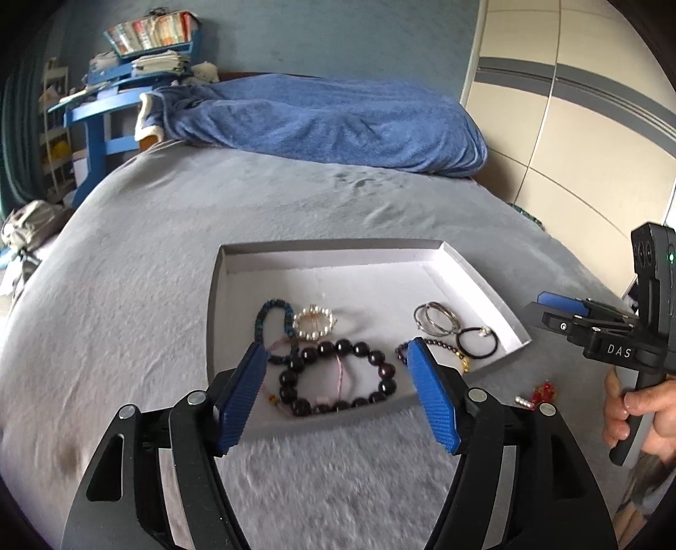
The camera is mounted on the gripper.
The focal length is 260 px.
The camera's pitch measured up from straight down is 54 degrees.
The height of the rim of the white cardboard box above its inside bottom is 3 centimetres.
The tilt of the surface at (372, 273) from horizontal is 3 degrees.
